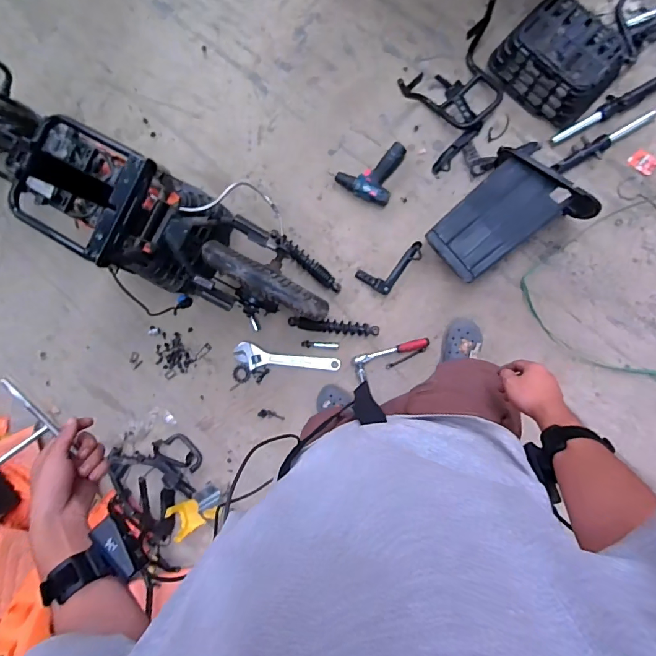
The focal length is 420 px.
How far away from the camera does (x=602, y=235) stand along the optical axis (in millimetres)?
1212

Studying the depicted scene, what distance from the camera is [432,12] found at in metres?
1.263

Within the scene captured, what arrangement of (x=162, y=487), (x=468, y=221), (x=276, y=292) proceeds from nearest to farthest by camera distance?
(x=276, y=292), (x=468, y=221), (x=162, y=487)

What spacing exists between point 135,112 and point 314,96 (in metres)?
0.607

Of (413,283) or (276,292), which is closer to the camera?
(276,292)

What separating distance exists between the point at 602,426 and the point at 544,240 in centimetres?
58.1

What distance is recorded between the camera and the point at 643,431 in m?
1.225

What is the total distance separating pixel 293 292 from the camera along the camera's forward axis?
1013 millimetres

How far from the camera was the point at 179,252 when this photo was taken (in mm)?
1108

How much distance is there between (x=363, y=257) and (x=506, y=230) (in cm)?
42.8

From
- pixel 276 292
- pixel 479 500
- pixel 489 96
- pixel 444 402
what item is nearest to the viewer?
pixel 479 500

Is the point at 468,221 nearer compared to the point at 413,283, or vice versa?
the point at 468,221

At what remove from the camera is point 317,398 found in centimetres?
133.6

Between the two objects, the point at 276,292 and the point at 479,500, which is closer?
the point at 479,500

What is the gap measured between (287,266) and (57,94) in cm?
99.0

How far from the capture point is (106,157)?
45.31 inches

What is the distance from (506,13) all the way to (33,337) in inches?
69.45

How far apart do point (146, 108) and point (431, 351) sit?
4.020 ft

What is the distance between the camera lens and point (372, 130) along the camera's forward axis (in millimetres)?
1305

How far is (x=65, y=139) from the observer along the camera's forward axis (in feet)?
3.791

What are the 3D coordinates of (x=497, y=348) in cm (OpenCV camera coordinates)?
(51.5, 6.3, 128.1)

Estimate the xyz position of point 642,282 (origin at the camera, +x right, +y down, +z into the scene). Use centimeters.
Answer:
(89.8, -13.0, 120.3)

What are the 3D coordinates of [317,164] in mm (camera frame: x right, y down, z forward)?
(-34, -518, 1335)
